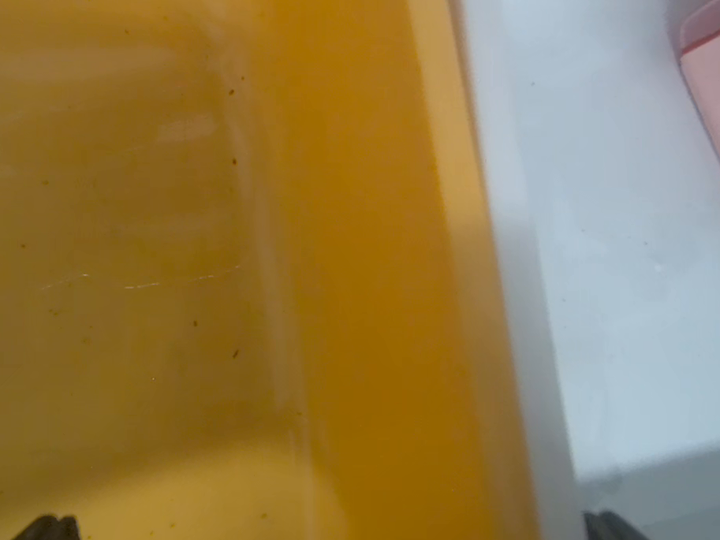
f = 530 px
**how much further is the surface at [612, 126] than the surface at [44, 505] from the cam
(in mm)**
66 mm

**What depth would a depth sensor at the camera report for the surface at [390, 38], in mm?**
89 mm

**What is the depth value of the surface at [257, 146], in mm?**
137 mm

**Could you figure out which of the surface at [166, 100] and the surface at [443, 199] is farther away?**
the surface at [166, 100]

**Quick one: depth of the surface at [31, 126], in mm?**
120 mm

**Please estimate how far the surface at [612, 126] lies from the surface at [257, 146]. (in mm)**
121 mm

